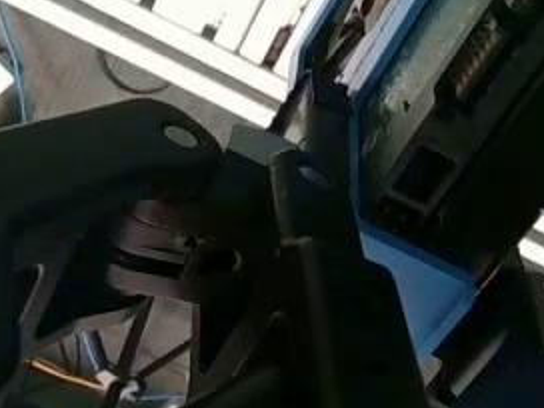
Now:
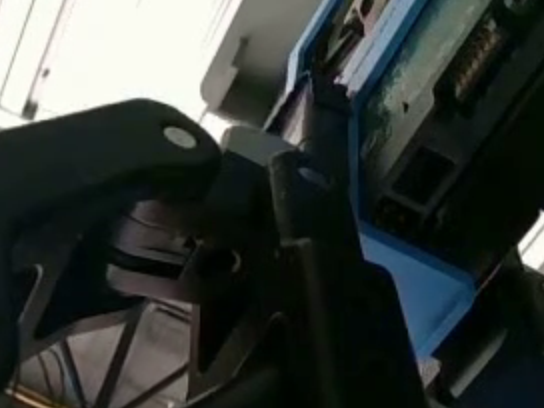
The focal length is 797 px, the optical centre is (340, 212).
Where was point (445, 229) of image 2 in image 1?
moved
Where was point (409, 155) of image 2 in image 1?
moved
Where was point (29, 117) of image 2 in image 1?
out of view
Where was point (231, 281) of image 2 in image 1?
on the gripper
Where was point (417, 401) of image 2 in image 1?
on the gripper
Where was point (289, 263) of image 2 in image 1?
on the gripper
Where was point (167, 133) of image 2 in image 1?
on the gripper
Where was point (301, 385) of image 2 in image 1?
on the gripper
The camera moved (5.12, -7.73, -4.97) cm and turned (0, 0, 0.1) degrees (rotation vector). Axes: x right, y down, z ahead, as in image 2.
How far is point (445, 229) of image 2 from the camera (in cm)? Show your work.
Same point in image 1: it moved, so can't triangulate
Depth by eye ≈ 12.7 cm
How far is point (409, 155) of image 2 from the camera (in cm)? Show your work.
Same point in image 1: it moved, so can't triangulate
Depth by eye ≈ 12.3 cm
